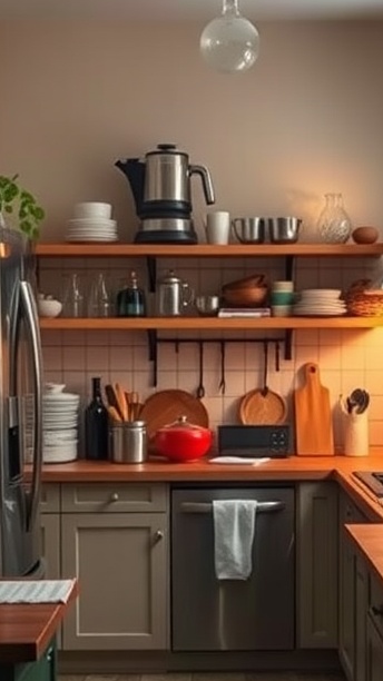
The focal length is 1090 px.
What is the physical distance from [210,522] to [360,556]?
1.59m

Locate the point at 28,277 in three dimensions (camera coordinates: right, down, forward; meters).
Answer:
(-0.57, -0.22, 3.83)

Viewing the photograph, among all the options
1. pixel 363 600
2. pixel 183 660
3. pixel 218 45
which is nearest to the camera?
pixel 363 600

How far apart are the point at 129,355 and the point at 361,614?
7.63 feet

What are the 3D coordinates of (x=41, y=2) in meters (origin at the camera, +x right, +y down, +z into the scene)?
(-0.64, -1.44, 4.73)

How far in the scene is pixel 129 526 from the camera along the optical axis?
4.35m

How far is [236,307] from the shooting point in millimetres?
4756

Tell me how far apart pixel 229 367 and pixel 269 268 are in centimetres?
49

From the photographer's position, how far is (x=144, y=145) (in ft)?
16.3

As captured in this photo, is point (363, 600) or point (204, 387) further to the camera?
point (204, 387)

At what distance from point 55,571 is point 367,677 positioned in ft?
6.20

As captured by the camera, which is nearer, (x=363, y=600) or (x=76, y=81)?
(x=363, y=600)

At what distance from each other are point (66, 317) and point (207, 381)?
0.70m

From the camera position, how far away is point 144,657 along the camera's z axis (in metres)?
4.42

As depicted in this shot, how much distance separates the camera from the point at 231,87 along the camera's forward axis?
4.96 m

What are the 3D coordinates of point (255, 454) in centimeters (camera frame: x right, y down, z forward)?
(28, 50, 473)

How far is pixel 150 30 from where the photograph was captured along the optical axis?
4.96 meters

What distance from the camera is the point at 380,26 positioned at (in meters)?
4.95

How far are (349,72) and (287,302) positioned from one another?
1094mm

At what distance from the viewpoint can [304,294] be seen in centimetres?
473

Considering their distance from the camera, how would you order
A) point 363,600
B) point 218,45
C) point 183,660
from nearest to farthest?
1. point 363,600
2. point 218,45
3. point 183,660

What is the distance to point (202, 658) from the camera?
14.4 ft
